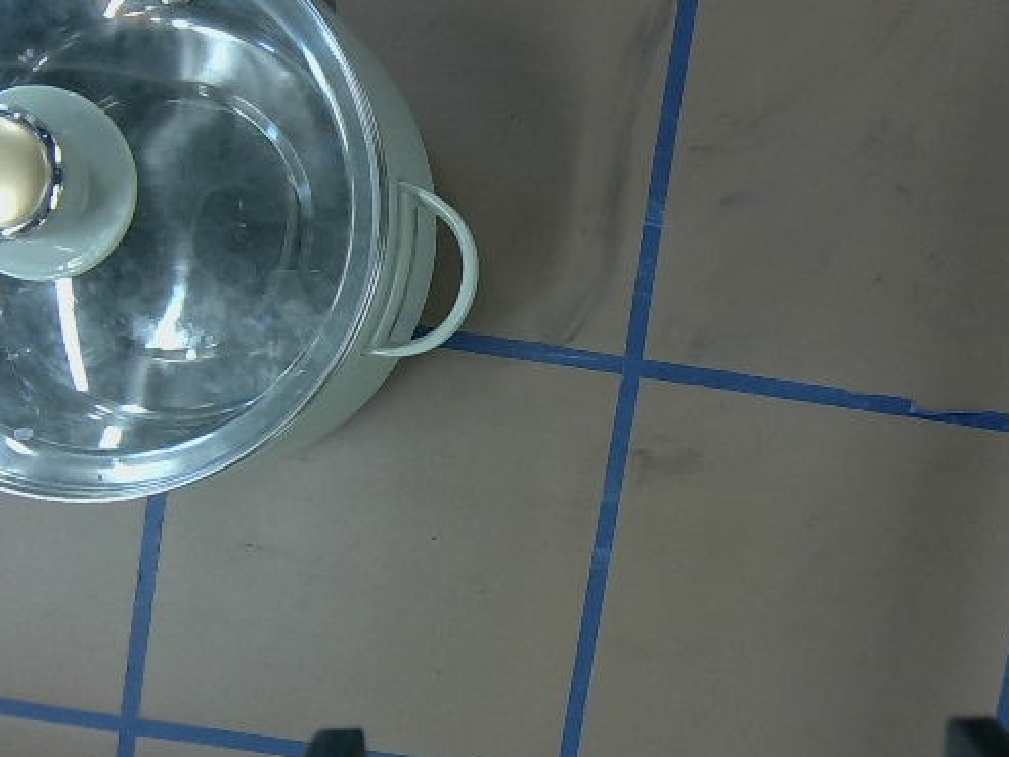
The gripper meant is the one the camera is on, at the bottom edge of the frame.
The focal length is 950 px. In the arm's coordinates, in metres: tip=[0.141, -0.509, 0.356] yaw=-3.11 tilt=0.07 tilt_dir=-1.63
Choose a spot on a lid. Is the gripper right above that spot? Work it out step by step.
Lid: at (152, 209)
Where the gripper would land: (599, 481)
Offset right in the picture ~ -0.183 m
Offset up in the picture ~ 0.130 m
Picture right, in the arm's axes = (cos(yaw), sin(yaw)) = (cos(-3.11), sin(-3.11)) = (-1.000, -0.032)
Picture up, in the arm's axes = (-sin(yaw), cos(yaw)) = (0.032, -1.000)
Move = offset right * picture right + offset up * picture up = -0.183 * (-1.000, -0.032) + 0.130 * (0.032, -1.000) = (0.187, -0.124) m
Goal = tip + move = (0.141, -0.509) + (0.187, -0.124) = (0.328, -0.633) m
Distance to move = sqrt(0.187**2 + (-0.124)**2) = 0.224 m
Lined up (within 0.02 m)? 0.224 >= 0.02, so no
